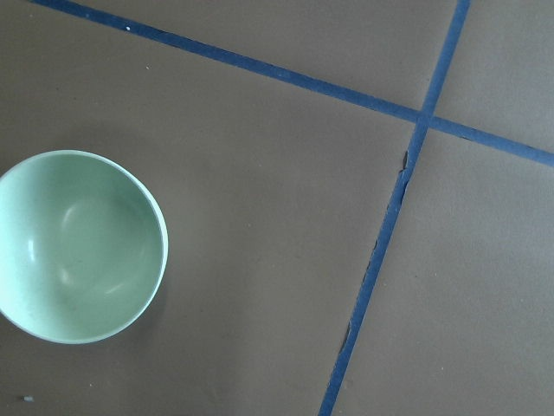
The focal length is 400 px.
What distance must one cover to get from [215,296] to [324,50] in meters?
0.219

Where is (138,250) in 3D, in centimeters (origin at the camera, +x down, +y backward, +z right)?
(3.4, -31.7, -11.1)

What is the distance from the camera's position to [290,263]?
0.329 m

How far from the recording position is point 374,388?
0.334m

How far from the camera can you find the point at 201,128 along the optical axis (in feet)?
1.065

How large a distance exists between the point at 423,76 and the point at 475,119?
0.177 feet

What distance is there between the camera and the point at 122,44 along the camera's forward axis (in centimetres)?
32.1

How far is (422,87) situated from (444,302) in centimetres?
17.5

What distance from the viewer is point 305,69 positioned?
32.1 centimetres

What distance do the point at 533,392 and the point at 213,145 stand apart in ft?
1.105

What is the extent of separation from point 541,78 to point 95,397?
0.451m

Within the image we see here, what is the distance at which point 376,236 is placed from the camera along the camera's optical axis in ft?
1.074

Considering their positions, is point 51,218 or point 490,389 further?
point 490,389

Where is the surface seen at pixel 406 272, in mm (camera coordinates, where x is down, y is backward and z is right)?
(54, -329, 105)

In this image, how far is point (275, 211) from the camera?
0.327 m

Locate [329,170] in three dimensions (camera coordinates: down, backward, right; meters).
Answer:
(-0.030, -0.325, 0.042)

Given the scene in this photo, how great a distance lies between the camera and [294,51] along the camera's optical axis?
32.0cm

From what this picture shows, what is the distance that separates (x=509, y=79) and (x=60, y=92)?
36.2 centimetres

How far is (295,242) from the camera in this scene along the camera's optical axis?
12.93 inches
